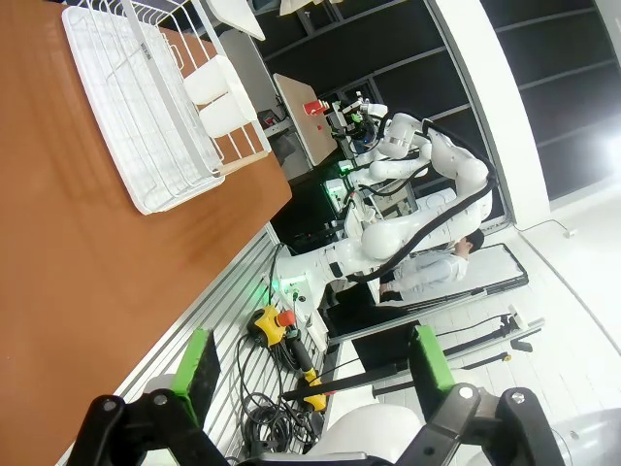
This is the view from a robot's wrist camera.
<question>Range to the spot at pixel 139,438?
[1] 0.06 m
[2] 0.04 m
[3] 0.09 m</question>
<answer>[3] 0.09 m</answer>
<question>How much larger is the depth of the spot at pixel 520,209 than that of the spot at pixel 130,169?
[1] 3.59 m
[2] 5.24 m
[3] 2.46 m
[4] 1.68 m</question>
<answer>[1] 3.59 m</answer>
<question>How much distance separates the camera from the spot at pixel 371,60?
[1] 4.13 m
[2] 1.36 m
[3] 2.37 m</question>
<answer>[1] 4.13 m</answer>
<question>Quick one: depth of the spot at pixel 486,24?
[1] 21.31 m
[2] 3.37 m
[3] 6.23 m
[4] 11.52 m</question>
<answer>[2] 3.37 m</answer>
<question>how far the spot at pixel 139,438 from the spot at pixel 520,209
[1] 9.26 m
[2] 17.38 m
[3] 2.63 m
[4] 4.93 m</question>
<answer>[4] 4.93 m</answer>
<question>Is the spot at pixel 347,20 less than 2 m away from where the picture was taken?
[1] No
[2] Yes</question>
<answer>[1] No</answer>
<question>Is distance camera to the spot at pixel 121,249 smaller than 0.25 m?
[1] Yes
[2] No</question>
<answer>[2] No</answer>
